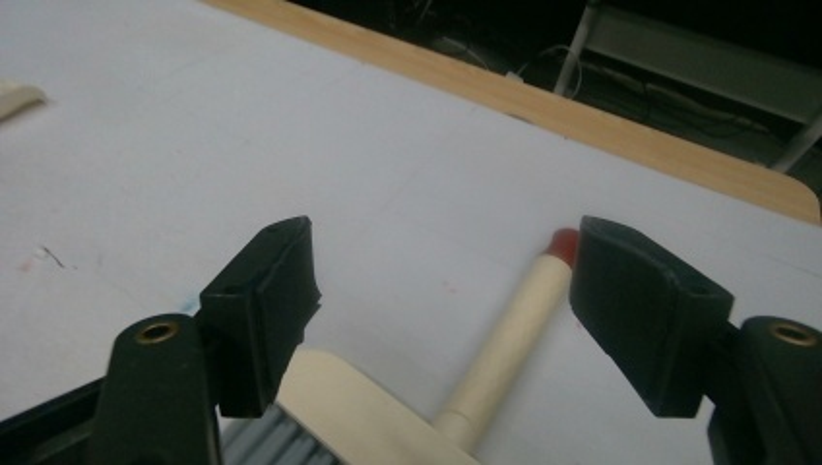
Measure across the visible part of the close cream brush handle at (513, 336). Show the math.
Physical span ≈ 2.0 cm
Edge pixels: (496, 326), (530, 347)
Apparent span = sqrt((530 - 496)^2 + (347 - 326)^2) = 40 px
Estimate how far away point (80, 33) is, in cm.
39.4
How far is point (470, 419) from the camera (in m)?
0.18
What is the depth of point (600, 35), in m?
1.43
